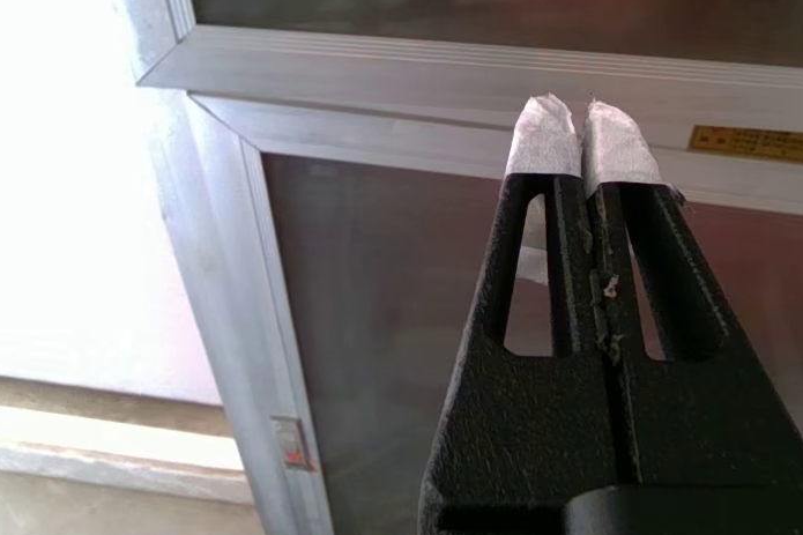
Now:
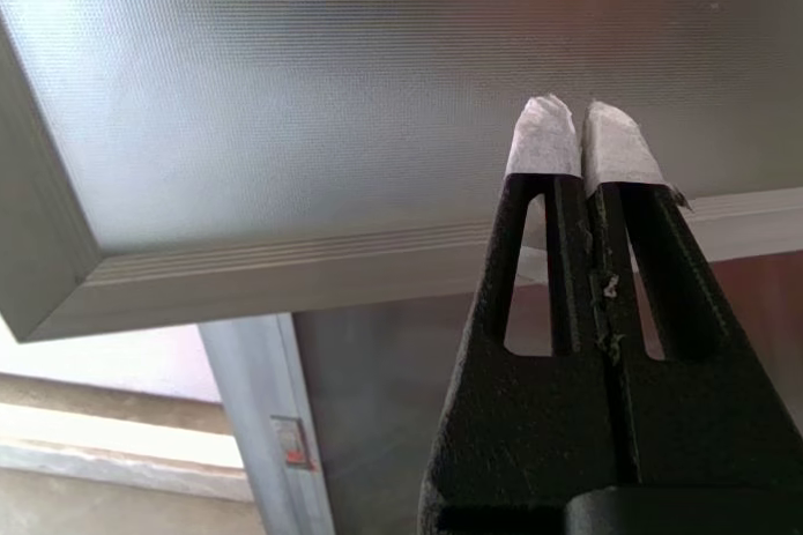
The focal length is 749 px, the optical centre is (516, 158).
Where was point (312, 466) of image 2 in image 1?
[312, 467]
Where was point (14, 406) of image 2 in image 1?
[13, 408]
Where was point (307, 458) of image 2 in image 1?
[307, 458]
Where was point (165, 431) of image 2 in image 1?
[164, 433]
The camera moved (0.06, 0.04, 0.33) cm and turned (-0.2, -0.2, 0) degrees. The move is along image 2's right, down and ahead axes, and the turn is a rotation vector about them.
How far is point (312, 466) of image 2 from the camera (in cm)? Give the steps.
Same point in image 1: (312, 467)
Lens distortion: small
With the camera's turn undone = (312, 467) rotated by (0.2, 0.2, 0) degrees = (315, 464)
Disparity in x = 315 - 312 = 3 px, too small to triangulate
Depth by eye ~ 67.2 cm
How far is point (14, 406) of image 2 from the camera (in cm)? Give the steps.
Same point in image 1: (13, 408)
Lens distortion: small
With the camera's turn undone = (13, 408) rotated by (0.2, 0.2, 0) degrees = (17, 405)
Disparity in x = 17 - 14 = 3 px, too small to triangulate
Depth by eye ~ 106.9 cm
